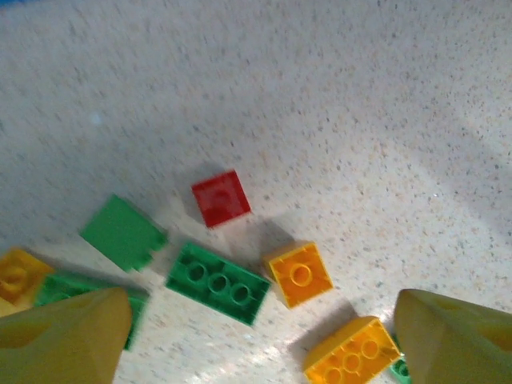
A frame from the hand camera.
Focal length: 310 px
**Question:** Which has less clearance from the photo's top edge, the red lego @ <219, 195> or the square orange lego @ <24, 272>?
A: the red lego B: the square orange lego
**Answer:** A: the red lego

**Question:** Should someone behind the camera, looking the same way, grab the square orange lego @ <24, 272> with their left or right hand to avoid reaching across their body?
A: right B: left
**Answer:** B: left

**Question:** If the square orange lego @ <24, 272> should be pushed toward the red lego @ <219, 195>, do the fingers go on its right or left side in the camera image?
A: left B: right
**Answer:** A: left

